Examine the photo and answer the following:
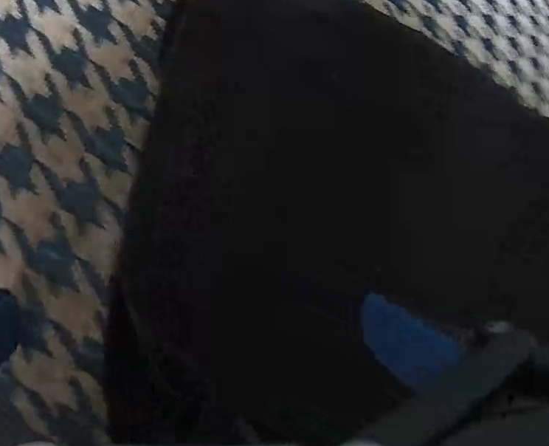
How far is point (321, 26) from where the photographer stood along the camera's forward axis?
0.708ft

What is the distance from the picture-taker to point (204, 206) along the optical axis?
0.554 feet

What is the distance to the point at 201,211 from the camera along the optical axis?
0.17 metres

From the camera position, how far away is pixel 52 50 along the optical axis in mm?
156

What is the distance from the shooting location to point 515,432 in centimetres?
6.6

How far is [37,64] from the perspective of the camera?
15.2 cm
